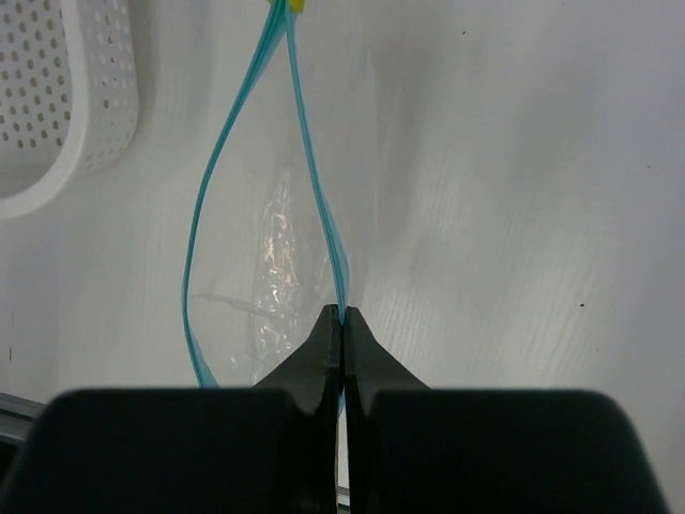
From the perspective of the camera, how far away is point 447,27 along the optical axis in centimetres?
26.1

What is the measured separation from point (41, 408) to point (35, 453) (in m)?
0.439

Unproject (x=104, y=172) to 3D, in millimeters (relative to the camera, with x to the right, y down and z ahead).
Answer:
(-182, -66, 312)

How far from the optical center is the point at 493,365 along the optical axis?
1.018 ft

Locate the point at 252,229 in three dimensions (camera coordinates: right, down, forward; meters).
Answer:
(-0.070, -0.023, 0.308)

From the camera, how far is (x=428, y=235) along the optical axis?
0.293 meters

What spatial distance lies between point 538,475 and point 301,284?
0.951ft

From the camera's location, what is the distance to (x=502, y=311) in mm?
300

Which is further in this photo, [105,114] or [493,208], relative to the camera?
[493,208]

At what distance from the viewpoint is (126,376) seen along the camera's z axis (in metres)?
0.353

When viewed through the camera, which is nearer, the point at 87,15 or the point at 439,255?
the point at 87,15

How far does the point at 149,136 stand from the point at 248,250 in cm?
10.8

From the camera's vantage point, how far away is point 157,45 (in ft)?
0.934

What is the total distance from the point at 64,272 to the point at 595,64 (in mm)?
412

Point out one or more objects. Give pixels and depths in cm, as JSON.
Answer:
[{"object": "zipper", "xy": [321, 203], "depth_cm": 29.8}, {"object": "zip-top bag", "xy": [273, 257], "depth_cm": 31.3}]

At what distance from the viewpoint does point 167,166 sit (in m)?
0.305

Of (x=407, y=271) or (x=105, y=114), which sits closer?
(x=105, y=114)

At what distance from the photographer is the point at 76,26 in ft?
0.667
